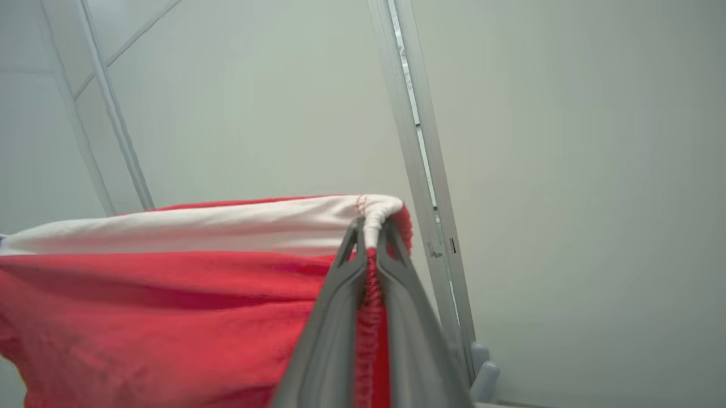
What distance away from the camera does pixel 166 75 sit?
816 millimetres

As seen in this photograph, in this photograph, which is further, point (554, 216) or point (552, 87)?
point (554, 216)

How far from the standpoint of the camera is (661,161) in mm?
424

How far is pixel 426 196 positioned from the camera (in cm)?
59.1

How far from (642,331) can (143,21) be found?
1439 millimetres

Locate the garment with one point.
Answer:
(171, 295)

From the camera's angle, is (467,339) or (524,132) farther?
(467,339)

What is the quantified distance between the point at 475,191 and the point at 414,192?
121mm

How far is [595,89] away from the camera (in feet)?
1.426

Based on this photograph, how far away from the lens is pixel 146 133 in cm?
92.0

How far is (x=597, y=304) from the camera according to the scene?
1.688 feet

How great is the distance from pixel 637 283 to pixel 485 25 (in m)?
0.531

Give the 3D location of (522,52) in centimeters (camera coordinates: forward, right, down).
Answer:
(46.1, 26.9, -25.5)

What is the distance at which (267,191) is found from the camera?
2.489ft

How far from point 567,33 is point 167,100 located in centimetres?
101.4

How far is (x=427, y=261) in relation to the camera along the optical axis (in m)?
0.637

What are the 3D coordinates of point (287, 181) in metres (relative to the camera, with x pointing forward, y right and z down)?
(0.723, -0.197, -0.056)

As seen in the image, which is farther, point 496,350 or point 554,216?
point 496,350
